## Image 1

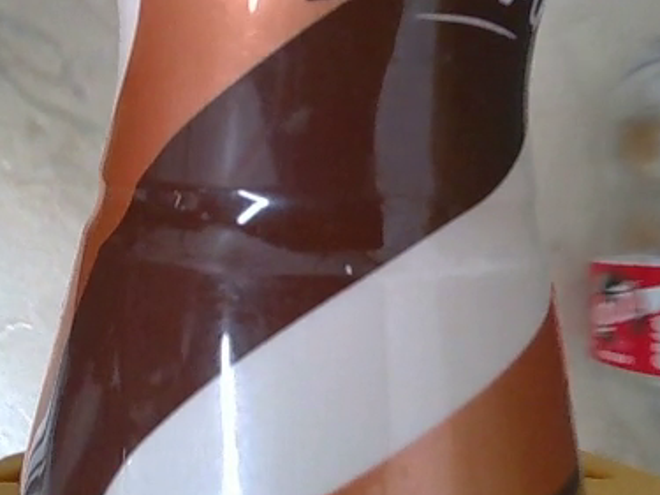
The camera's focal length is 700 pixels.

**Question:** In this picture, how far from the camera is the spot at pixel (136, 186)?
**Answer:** 63 millimetres

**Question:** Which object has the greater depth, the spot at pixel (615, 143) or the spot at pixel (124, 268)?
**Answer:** The spot at pixel (615, 143)

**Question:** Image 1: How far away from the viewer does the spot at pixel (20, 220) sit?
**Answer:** 221 millimetres

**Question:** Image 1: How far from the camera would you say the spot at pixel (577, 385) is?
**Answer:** 248 millimetres

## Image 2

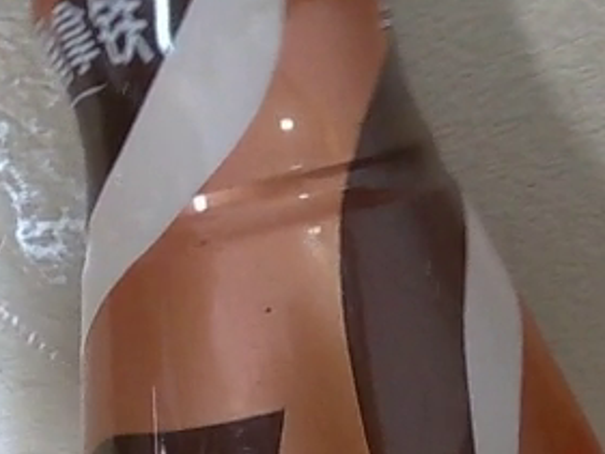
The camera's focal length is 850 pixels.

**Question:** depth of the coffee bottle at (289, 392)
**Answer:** 68 millimetres

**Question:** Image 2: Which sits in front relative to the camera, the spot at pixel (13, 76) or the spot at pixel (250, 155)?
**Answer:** The spot at pixel (250, 155)

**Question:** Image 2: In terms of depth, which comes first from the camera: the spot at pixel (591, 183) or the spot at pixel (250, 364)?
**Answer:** The spot at pixel (250, 364)

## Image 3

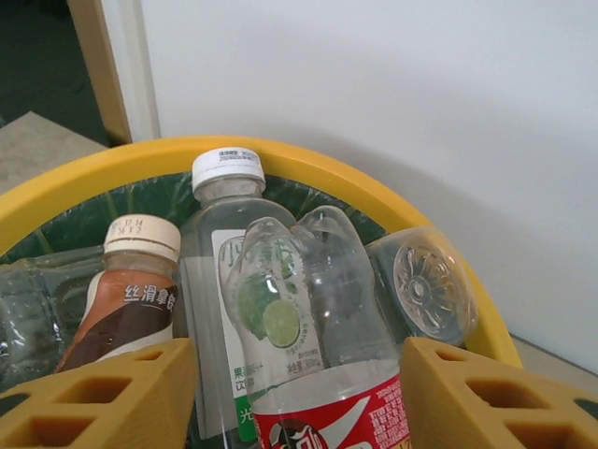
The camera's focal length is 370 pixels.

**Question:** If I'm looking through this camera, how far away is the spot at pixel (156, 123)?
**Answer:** 583 millimetres

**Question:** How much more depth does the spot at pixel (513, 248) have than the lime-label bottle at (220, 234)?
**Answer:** 269 millimetres

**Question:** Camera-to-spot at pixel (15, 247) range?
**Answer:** 181 millimetres

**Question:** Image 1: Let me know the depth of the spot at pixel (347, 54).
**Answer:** 62 millimetres

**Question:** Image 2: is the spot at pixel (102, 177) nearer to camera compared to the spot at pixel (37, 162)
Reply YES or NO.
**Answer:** YES

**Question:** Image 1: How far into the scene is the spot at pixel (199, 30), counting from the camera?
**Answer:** 63 millimetres

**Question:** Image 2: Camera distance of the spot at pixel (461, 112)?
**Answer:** 113 millimetres

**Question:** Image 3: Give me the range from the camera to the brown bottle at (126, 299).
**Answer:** 145 millimetres

